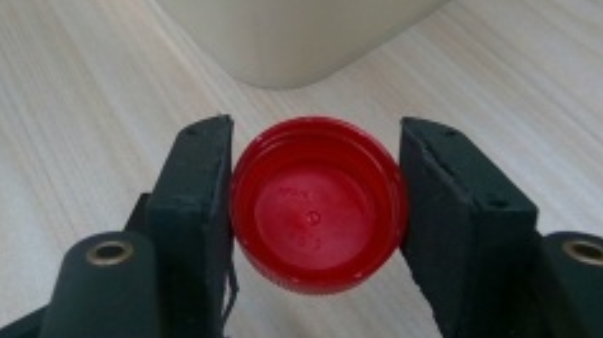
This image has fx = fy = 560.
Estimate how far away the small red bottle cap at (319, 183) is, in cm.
8.6
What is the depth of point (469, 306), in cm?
7.2
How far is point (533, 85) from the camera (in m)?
0.178
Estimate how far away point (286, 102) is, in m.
0.179
